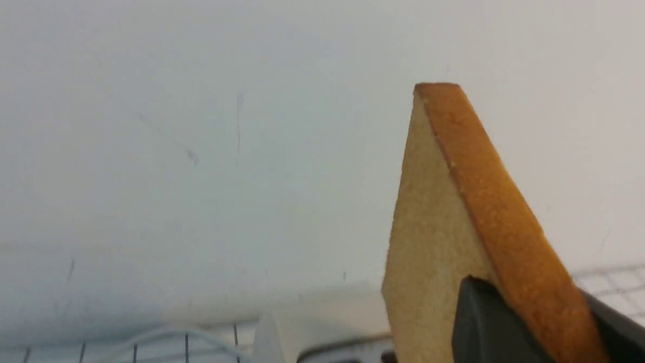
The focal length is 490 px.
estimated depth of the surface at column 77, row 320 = 49.8 cm
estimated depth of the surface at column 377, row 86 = 44.9 cm
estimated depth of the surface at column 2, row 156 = 39.8 cm
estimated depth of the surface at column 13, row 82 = 37.1 cm
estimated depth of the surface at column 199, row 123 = 42.5 cm
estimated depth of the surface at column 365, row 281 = 57.3 cm
